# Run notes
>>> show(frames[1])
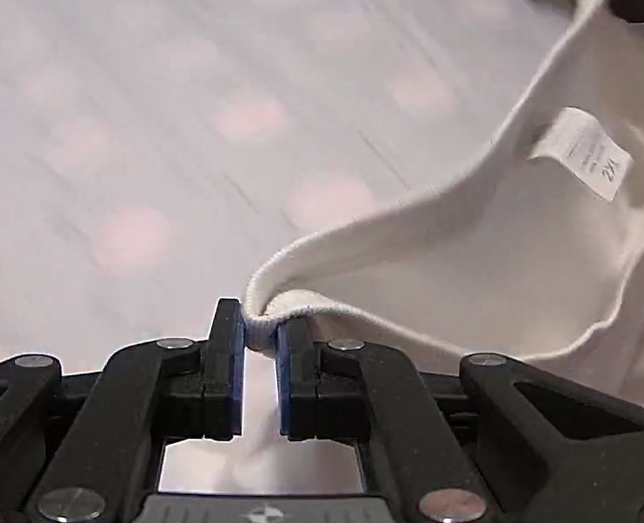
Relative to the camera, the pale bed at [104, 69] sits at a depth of 70.8cm.
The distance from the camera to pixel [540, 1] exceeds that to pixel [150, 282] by 21.4cm.
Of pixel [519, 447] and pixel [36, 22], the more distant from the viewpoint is pixel [36, 22].
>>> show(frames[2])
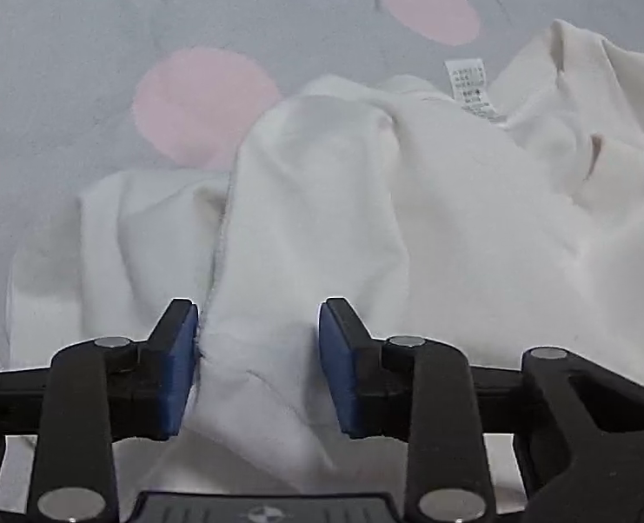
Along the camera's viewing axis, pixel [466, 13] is 39.5cm out.
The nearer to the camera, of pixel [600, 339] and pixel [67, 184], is pixel [600, 339].
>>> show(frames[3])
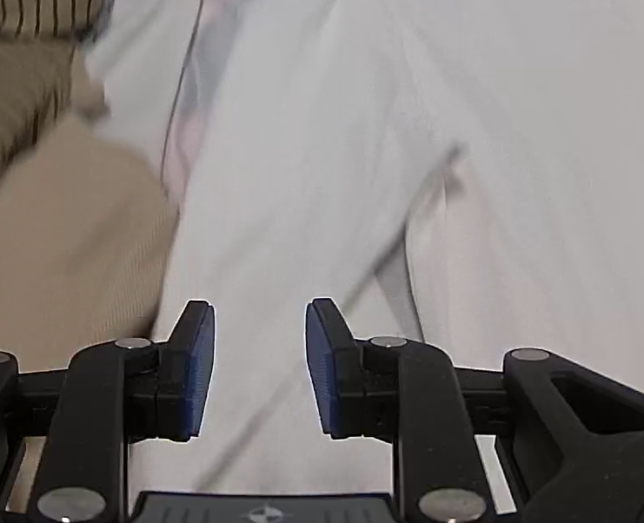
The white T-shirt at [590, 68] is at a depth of 36.7cm.
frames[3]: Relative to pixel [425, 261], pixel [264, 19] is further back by 8.7cm.
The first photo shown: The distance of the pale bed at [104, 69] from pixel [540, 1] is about 53.3cm.
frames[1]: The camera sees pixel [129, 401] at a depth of 8.6cm.
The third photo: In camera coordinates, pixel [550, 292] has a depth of 29.6cm.
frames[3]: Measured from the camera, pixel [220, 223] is 29.3cm away.
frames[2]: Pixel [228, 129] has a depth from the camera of 28.7cm.
